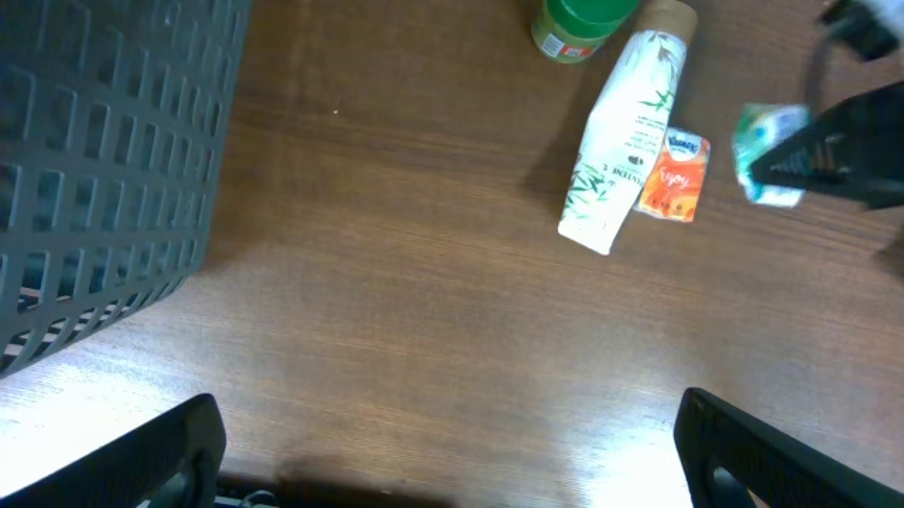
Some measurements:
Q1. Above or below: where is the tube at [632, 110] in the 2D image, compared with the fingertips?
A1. In the 2D image, the tube at [632, 110] is above the fingertips.

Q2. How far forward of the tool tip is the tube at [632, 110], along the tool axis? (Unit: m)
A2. Approximately 0.330 m.

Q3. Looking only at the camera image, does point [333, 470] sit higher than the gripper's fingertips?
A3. No.

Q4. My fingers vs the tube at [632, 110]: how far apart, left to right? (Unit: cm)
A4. 15.0 cm to the right, approximately.

